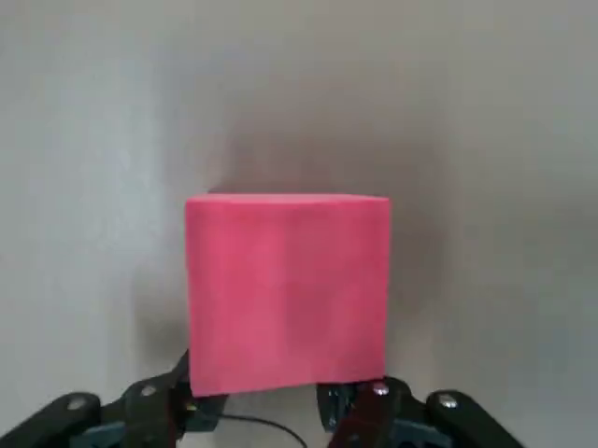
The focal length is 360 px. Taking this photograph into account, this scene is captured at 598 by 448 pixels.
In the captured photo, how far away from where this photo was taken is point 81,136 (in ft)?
0.479

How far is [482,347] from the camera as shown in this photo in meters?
0.186

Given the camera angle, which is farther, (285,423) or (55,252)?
(285,423)

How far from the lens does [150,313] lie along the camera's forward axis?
158 millimetres

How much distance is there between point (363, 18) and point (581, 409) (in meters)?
0.236

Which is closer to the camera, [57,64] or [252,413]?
[57,64]

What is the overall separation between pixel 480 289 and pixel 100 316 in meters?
0.180

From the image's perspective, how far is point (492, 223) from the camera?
0.597ft

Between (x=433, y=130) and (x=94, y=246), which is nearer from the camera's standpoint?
(x=94, y=246)

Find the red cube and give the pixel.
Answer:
(287, 292)

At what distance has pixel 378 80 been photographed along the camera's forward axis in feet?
0.540

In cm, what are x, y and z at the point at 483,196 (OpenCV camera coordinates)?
(9.1, -1.6, 18.0)

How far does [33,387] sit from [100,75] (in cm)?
13.5

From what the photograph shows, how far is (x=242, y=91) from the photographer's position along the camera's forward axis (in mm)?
155

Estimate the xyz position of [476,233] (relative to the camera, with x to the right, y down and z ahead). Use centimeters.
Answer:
(8.8, 0.3, 18.1)

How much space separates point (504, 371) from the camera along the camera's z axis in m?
0.190

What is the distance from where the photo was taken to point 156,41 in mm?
147

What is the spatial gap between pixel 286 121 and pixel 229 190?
0.039m
